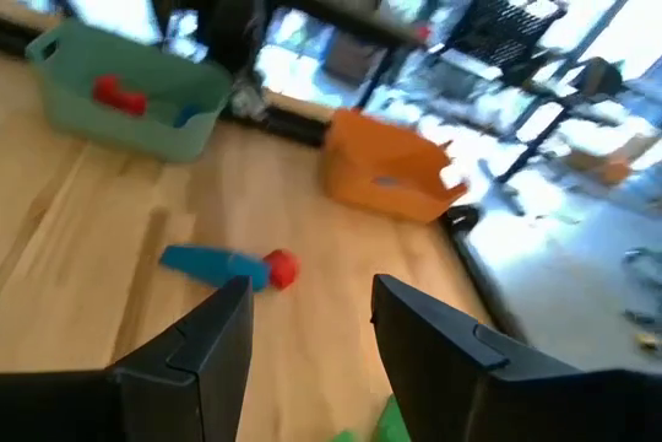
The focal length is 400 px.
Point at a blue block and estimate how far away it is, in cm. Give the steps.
Pixel: (211, 264)
Endpoints: (159, 260), (268, 274)
Size in the image = sqrt((268 - 159)^2 + (274 - 260)^2) = 110 px
Physical size: about 10.0 cm
Depth = focal length * physical size / size in the image = 400 * 10.0 / 110 = 36.4 cm
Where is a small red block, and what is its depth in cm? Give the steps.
Pixel: (281, 259)
Endpoints: (277, 249), (288, 285)
Size in the image = sqrt((288 - 277)^2 + (285 - 249)^2) = 38 px
Physical size: about 3.8 cm
Depth = focal length * physical size / size in the image = 400 * 3.8 / 38 = 40.0 cm
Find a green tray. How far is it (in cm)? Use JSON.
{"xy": [77, 53], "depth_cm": 48.2}
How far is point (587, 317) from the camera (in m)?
2.250
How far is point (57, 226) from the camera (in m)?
0.351
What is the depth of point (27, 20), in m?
0.558
